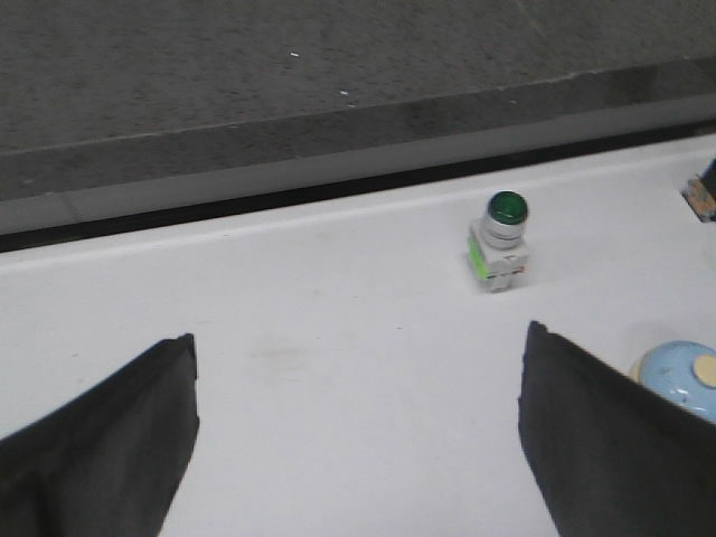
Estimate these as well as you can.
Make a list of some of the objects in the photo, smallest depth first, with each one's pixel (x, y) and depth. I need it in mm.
- black plastic object: [113, 460], 78 mm
- black plastic object: [608, 455], 81 mm
- white bottle with green cap: [499, 252], 364 mm

